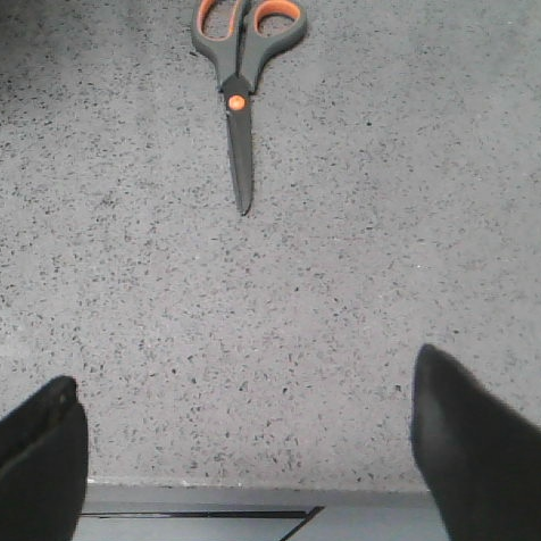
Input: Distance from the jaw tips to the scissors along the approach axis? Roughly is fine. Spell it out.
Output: Twenty-eight centimetres
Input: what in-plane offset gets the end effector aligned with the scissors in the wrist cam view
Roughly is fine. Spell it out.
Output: Left by one centimetre, up by six centimetres
